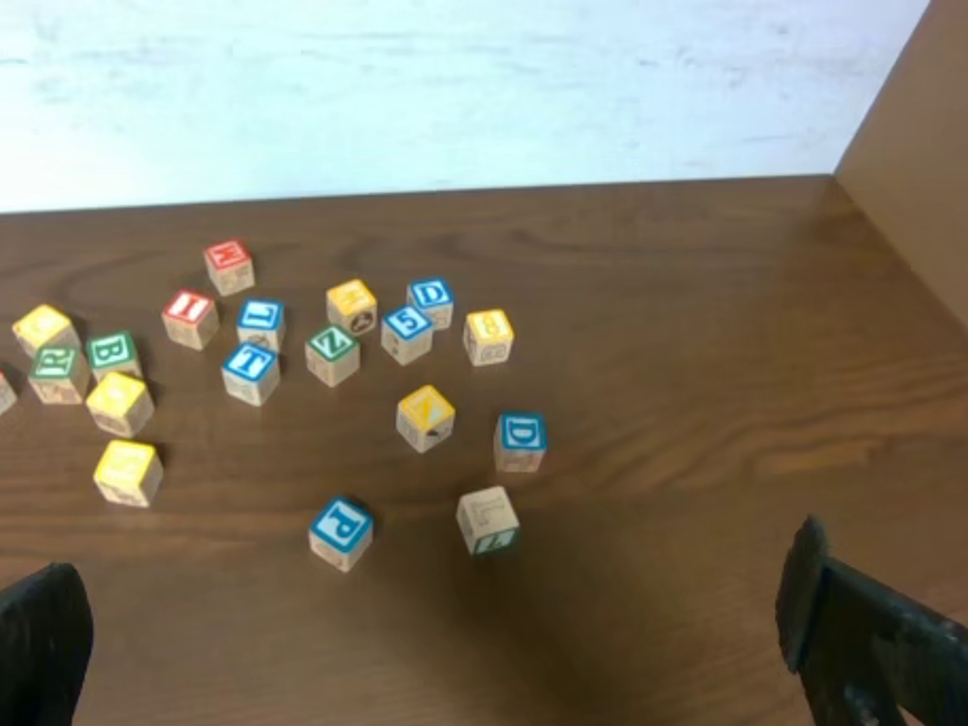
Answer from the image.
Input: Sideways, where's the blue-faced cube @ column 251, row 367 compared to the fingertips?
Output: 13.1 cm to the left
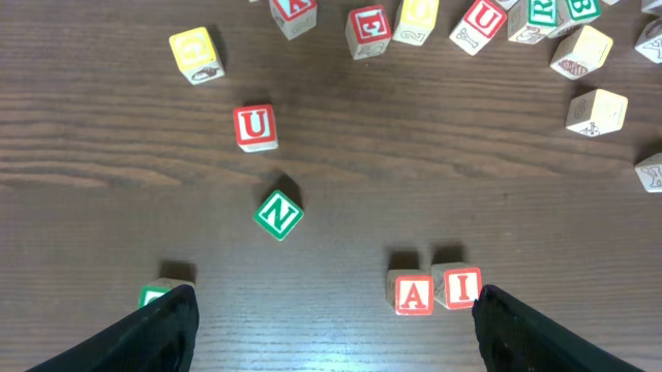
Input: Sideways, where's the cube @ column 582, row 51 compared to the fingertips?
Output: 21.7 cm to the right
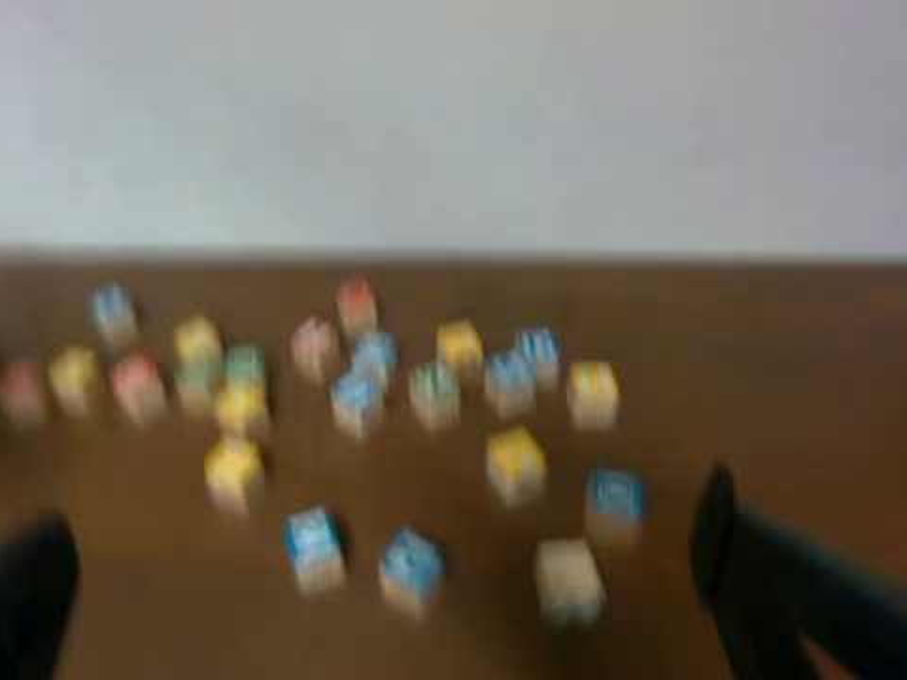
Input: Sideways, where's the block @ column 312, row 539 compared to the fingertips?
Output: 4.5 cm to the left
